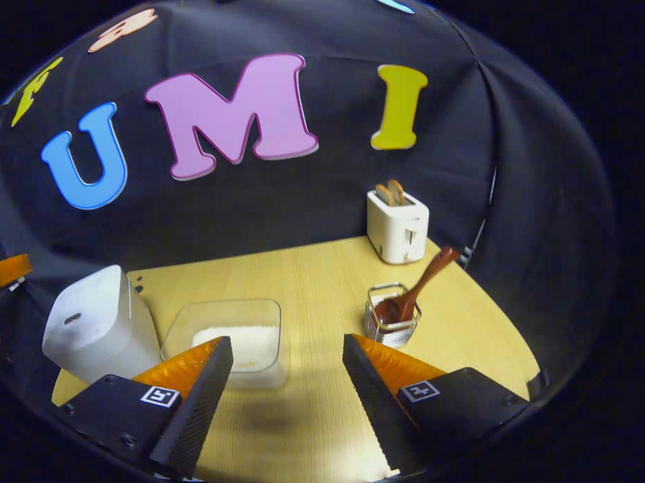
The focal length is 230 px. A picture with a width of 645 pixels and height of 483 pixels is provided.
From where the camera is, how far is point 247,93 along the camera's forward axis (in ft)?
1.142

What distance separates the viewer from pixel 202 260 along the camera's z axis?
0.648 metres

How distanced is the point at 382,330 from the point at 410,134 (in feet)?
1.852

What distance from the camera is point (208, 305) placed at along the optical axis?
352 millimetres

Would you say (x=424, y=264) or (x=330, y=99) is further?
(x=424, y=264)

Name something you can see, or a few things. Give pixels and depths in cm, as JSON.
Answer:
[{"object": "holder", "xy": [390, 323], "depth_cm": 33.3}, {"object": "table", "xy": [319, 281], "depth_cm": 55.4}]

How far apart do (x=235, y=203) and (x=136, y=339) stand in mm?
430

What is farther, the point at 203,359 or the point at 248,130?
the point at 248,130

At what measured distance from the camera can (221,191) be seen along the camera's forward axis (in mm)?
497

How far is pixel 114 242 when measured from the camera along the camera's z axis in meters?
0.479

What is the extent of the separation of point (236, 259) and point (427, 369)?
2.219 feet

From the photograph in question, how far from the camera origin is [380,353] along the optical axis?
115 mm

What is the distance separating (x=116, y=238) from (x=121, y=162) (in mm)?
296

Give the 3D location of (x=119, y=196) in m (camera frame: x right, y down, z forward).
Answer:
(-0.520, -0.144, 0.393)

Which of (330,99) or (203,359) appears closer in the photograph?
(203,359)

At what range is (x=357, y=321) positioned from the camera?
0.422 m

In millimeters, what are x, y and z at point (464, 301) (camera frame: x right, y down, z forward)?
(334, 148, 422)

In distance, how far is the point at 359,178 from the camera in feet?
1.952
